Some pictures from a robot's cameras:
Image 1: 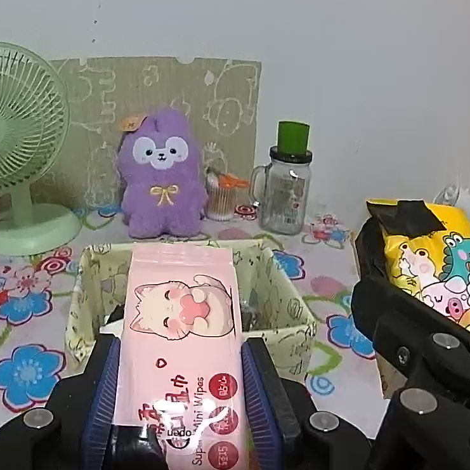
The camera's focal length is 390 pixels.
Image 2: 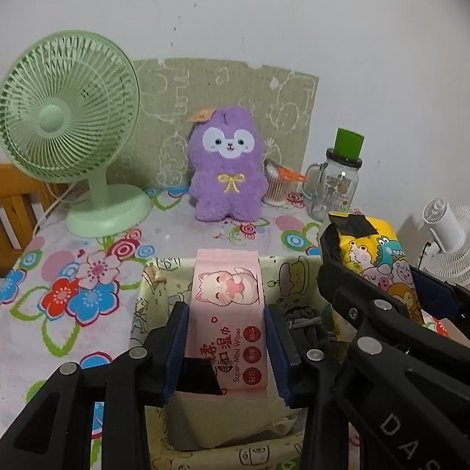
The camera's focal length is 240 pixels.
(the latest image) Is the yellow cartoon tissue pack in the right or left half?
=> right
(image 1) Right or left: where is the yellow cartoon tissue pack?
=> right
